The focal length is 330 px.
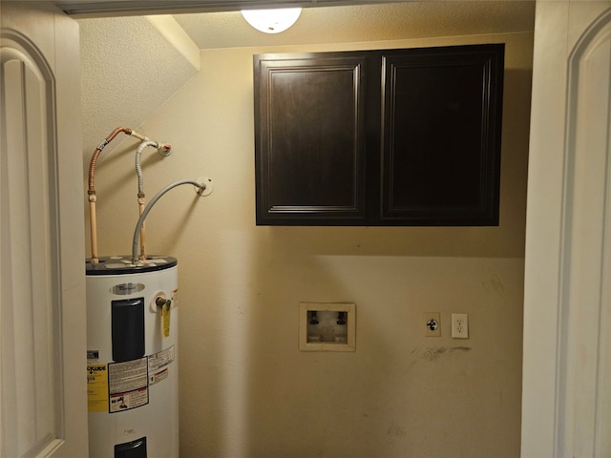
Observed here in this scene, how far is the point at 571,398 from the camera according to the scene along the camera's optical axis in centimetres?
57

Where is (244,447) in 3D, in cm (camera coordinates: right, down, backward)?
(-29, 106, -158)

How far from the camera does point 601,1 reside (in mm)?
520

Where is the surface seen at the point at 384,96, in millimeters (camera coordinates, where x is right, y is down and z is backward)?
(282, -473, -1162)

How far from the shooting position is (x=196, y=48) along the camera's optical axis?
145 cm

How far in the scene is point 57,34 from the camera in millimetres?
658

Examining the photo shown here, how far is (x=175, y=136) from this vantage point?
1.52 meters

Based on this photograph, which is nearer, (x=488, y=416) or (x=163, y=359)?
(x=163, y=359)

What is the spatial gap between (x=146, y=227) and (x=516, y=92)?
5.79 feet

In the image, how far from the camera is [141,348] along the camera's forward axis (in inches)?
43.1

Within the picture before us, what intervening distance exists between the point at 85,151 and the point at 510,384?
212 centimetres

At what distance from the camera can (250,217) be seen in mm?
1528

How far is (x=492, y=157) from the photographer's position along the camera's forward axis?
1139 mm

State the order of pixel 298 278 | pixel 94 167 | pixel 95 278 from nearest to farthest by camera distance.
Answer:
pixel 95 278 → pixel 94 167 → pixel 298 278

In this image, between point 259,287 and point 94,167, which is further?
point 259,287

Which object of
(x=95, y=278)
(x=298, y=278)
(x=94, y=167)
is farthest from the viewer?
(x=298, y=278)

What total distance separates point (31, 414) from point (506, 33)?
1.94 m

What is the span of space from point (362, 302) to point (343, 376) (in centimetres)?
36

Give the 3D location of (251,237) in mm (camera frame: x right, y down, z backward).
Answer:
(-255, 38, -1534)

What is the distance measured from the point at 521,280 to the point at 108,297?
164 cm

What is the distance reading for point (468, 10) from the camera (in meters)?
1.20

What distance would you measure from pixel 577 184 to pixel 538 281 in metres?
0.18

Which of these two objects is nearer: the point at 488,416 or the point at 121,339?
the point at 121,339
